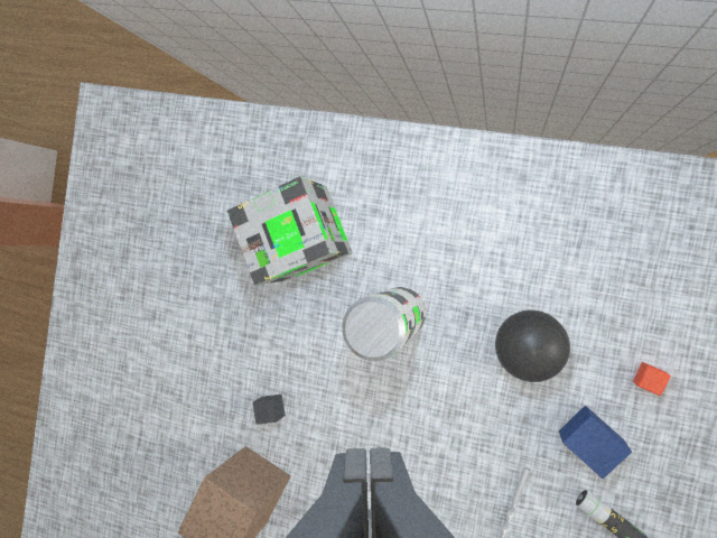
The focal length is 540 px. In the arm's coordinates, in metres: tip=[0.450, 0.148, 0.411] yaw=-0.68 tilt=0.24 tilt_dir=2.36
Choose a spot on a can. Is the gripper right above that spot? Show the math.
Can: at (383, 323)
Where the gripper would land: (462, 319)
Gap right in the picture ≈ -0.053 m
Gap up in the picture ≈ 0.013 m
Picture right, in the arm's axes = (cos(yaw), sin(yaw)) = (cos(-0.68), sin(-0.68)) = (0.778, -0.629)
Picture up, in the arm's axes = (-sin(yaw), cos(yaw)) = (0.629, 0.778)
Move = gap right · picture right + gap up · picture up = -0.053 · (0.778, -0.629) + 0.013 · (0.629, 0.778) = (-0.033, 0.043) m
Goal = tip + move = (0.450, 0.148) + (-0.033, 0.043) = (0.417, 0.191) m
Distance to move = √((-0.033)² + 0.043²) = 0.054 m
Lined up (within 0.02 m)? 0.054 ≥ 0.02, so no
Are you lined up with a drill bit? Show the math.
Drill bit: at (515, 500)
Where the gripper would land: (462, 319)
Gap right in the picture ≈ 0.049 m
Gap up in the picture ≈ -0.179 m
Picture right, in the arm's axes = (cos(yaw), sin(yaw)) = (cos(-0.68), sin(-0.68)) = (0.778, -0.629)
Picture up, in the arm's axes = (-sin(yaw), cos(yaw)) = (0.629, 0.778)
Move = gap right · picture right + gap up · picture up = 0.049 · (0.778, -0.629) + (-0.179) · (0.629, 0.778) = (-0.074, -0.170) m
Goal = tip + move = (0.450, 0.148) + (-0.074, -0.170) = (0.376, -0.022) m
Distance to move = √((-0.074)² + (-0.170)²) = 0.185 m
Lined up (within 0.02 m)? 0.185 ≥ 0.02, so no
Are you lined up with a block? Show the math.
Block: at (594, 442)
Where the gripper would land: (462, 319)
Gap right in the picture ≈ 0.117 m
Gap up in the picture ≈ -0.107 m
Picture right, in the arm's axes = (cos(yaw), sin(yaw)) = (cos(-0.68), sin(-0.68)) = (0.778, -0.629)
Picture up, in the arm's axes = (-sin(yaw), cos(yaw)) = (0.629, 0.778)
Move = gap right · picture right + gap up · picture up = 0.117 · (0.778, -0.629) + (-0.107) · (0.629, 0.778) = (0.024, -0.157) m
Goal = tip + move = (0.450, 0.148) + (0.024, -0.157) = (0.474, -0.009) m
Distance to move = √(0.024² + (-0.157)²) = 0.159 m
Lined up (within 0.02 m)? 0.159 ≥ 0.02, so no
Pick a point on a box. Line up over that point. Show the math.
Box: at (289, 231)
Where the gripper would land: (462, 319)
Gap right in the picture ≈ -0.152 m
Gap up in the picture ≈ 0.093 m
Picture right, in the arm's axes = (cos(yaw), sin(yaw)) = (cos(-0.68), sin(-0.68)) = (0.778, -0.629)
Picture up, in the arm's axes = (-sin(yaw), cos(yaw)) = (0.629, 0.778)
Move = gap right · picture right + gap up · picture up = -0.152 · (0.778, -0.629) + 0.093 · (0.629, 0.778) = (-0.060, 0.168) m
Goal = tip + move = (0.450, 0.148) + (-0.060, 0.168) = (0.390, 0.316) m
Distance to move = √((-0.060)² + 0.168²) = 0.178 m
Lined up before the move (within 0.02 m)? 0.178 ≥ 0.02, so no
